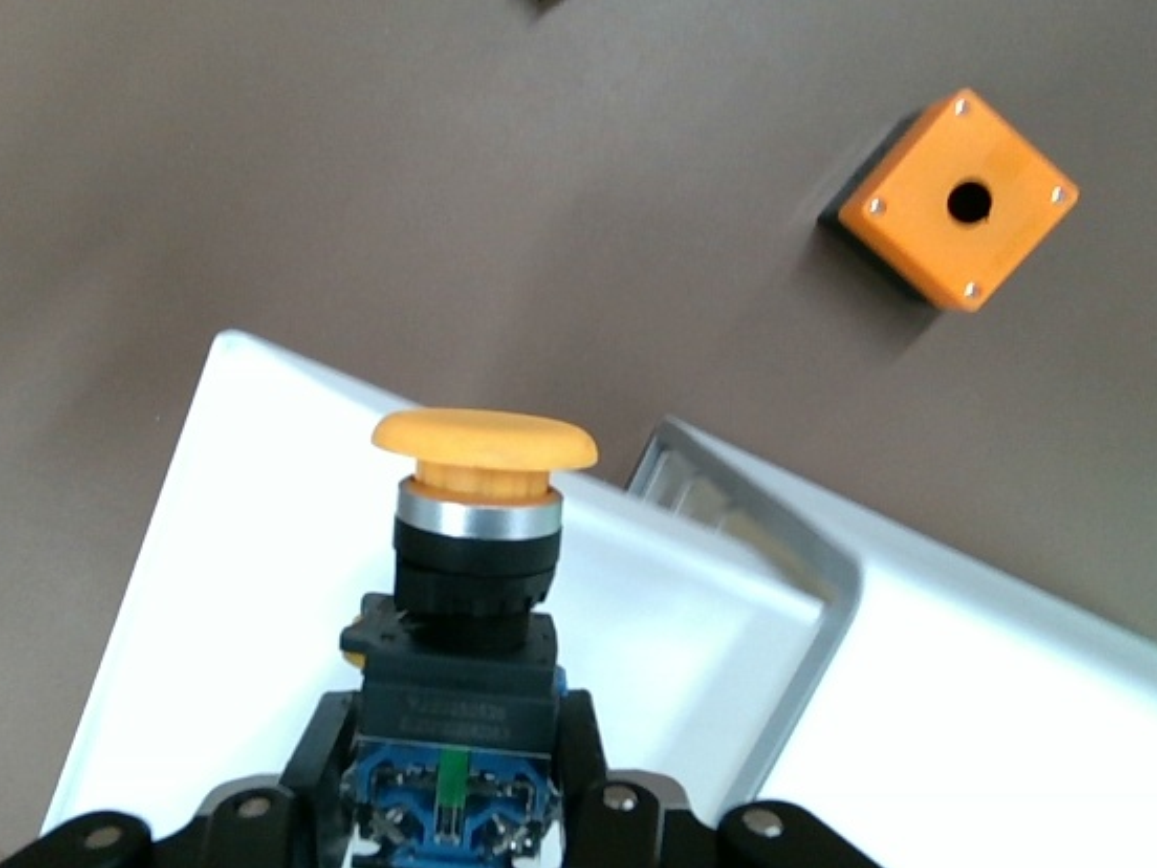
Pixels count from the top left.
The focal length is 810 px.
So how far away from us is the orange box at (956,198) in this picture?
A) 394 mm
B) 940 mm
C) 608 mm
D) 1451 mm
A) 394 mm
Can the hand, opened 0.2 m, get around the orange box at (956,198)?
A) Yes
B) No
A) Yes
